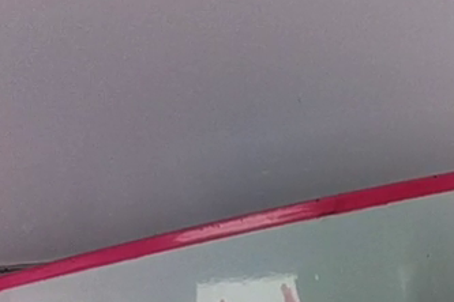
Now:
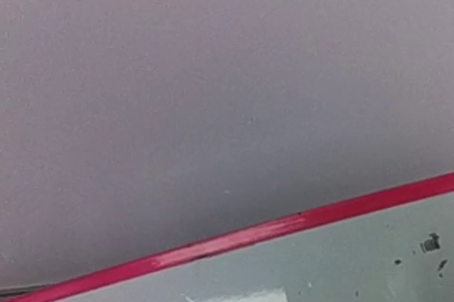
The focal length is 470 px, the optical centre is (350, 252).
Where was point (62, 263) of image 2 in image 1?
[84, 238]
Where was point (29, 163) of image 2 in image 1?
[60, 134]
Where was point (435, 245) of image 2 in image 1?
out of view
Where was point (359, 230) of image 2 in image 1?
out of view
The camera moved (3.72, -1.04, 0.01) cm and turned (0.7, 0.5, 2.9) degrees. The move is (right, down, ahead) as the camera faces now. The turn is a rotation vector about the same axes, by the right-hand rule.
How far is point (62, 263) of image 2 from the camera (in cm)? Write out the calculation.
Same point in image 1: (84, 238)
Lens distortion: too large to triangulate
Depth ≈ 64.5 cm
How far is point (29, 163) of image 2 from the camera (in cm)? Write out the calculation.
Same point in image 1: (60, 134)
Lens distortion: too large to triangulate
Depth ≈ 51.5 cm
